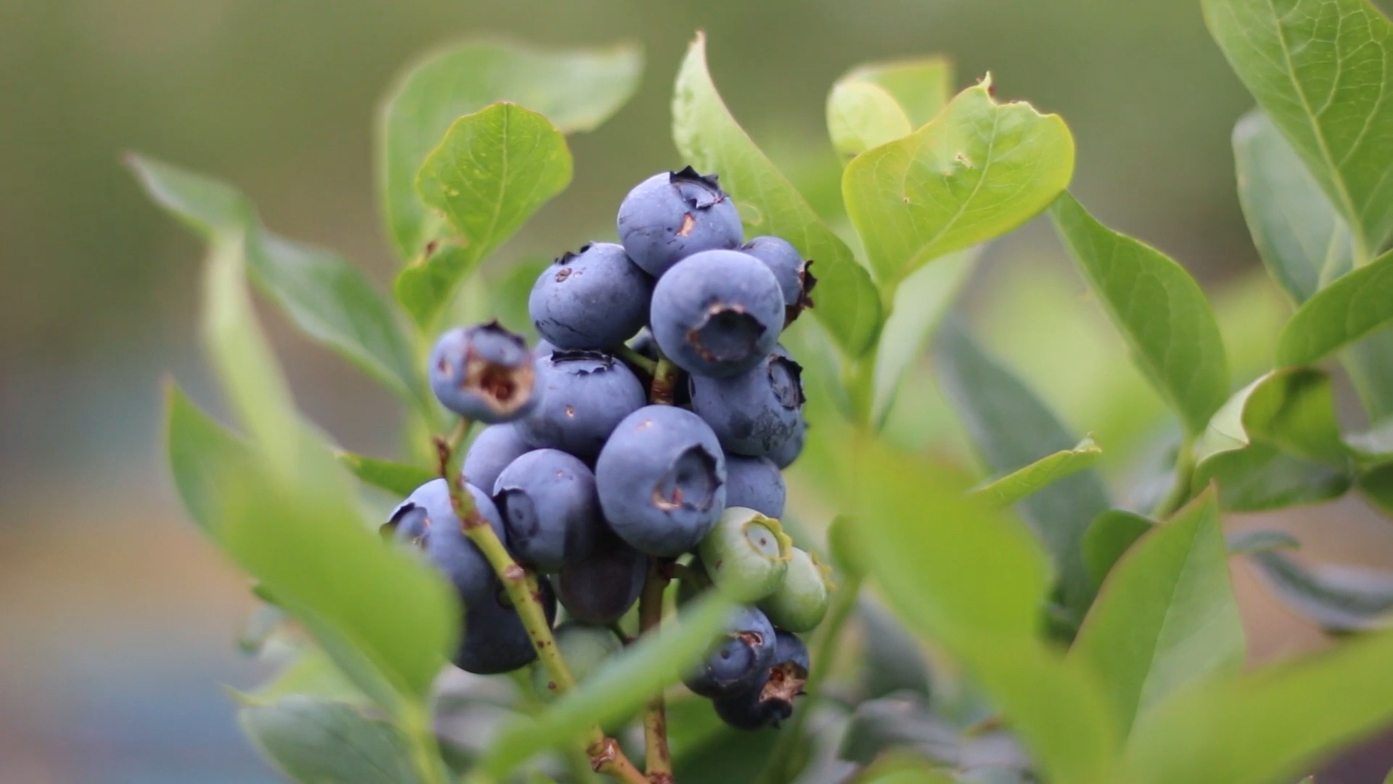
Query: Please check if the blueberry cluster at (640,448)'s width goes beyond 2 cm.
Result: yes
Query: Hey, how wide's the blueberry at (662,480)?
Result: 1.4 cm
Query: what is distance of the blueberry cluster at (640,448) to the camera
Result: 15.1 cm
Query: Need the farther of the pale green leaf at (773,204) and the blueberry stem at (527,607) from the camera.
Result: the pale green leaf
